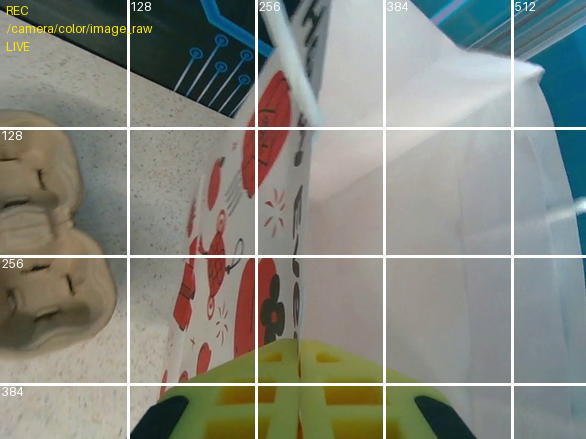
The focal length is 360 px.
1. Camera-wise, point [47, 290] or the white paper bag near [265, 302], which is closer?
the white paper bag near [265, 302]
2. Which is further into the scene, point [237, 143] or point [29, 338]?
point [29, 338]
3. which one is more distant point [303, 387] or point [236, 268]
point [236, 268]
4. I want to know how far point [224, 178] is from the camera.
19.2cm
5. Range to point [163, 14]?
42.8cm
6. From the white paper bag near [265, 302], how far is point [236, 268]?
3.5cm
